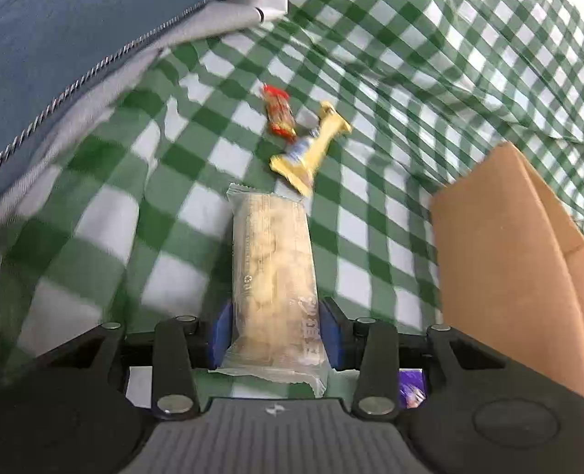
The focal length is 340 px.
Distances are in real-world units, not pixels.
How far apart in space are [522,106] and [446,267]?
0.42 meters

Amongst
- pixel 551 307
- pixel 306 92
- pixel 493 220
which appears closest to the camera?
pixel 551 307

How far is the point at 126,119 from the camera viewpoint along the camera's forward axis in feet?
0.60

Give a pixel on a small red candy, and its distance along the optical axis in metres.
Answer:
(280, 111), 0.309 metres

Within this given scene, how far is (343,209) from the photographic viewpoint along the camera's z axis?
1.000ft

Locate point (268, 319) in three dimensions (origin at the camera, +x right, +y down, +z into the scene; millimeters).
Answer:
(-10, 35, 143)

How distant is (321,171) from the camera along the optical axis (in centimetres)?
31.4

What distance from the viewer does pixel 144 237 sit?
0.596ft

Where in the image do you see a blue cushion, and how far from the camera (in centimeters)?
(33,30), 9.2 centimeters

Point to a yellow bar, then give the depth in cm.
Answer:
[309, 144], 28.2 cm

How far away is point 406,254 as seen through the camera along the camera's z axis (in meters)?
0.33

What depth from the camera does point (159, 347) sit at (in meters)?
0.08

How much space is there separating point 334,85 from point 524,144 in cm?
44.6

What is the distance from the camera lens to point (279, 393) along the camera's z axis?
176mm

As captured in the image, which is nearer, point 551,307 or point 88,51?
point 88,51

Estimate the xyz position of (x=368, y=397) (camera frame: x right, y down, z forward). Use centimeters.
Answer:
(1.6, 3.3, 6.4)

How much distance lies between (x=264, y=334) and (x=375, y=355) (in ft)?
0.22

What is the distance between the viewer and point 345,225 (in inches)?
11.63

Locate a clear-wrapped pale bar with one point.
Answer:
(272, 264)

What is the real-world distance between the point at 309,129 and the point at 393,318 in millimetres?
201

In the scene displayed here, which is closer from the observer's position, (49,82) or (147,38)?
(49,82)
